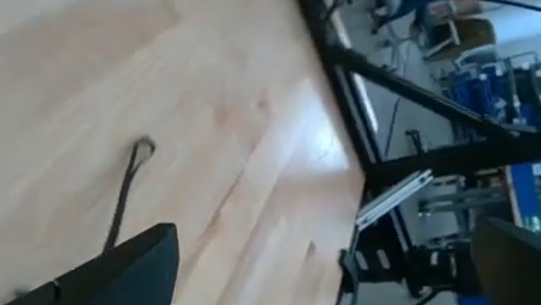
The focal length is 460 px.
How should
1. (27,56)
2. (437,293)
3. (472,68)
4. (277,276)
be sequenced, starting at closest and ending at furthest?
1. (27,56)
2. (277,276)
3. (437,293)
4. (472,68)

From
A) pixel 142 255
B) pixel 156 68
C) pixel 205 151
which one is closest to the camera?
pixel 142 255

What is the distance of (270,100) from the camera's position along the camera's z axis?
502 mm

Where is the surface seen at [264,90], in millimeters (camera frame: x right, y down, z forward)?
(-6, -67, 496)

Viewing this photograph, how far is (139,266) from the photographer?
0.277ft

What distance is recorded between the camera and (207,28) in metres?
0.42

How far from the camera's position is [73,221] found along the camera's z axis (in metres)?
0.26

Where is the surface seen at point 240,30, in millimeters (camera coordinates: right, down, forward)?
(-30, -127, 474)

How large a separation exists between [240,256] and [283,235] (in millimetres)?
84

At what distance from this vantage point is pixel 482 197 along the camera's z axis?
174.20 inches

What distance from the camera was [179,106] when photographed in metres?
0.36

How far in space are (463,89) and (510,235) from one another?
5052 mm

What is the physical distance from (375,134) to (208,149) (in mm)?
462

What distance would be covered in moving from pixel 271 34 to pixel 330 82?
0.17 m

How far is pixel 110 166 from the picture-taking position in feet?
0.95

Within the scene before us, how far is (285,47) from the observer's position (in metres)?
0.57

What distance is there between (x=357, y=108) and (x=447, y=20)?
423.3 cm

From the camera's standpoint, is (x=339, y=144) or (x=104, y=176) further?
(x=339, y=144)

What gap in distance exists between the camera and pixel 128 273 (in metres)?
0.08

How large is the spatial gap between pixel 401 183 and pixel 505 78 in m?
4.42

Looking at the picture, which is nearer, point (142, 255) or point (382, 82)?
point (142, 255)

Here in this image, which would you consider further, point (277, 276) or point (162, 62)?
point (277, 276)

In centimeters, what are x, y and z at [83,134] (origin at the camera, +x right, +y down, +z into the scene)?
(-11.3, -1.1, 27.6)
